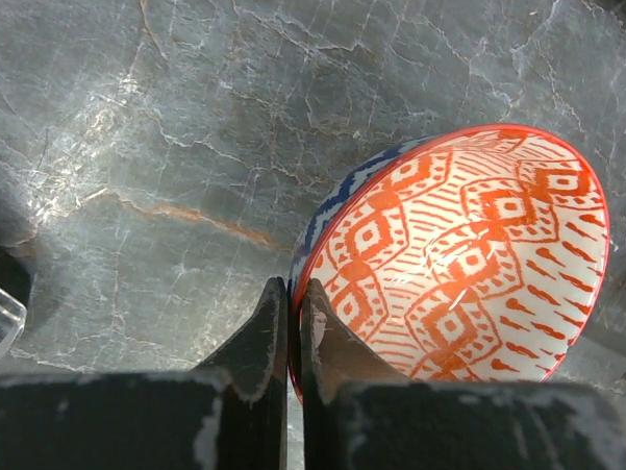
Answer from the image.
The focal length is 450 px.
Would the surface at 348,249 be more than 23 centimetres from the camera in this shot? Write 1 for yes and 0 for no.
0
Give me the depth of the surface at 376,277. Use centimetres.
18.4 centimetres.
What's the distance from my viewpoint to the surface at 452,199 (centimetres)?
17.5 centimetres.
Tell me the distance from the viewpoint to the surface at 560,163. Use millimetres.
140 millimetres.
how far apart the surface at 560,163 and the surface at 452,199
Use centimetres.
4.3 centimetres.
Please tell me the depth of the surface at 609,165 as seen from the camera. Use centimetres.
25.1 centimetres.
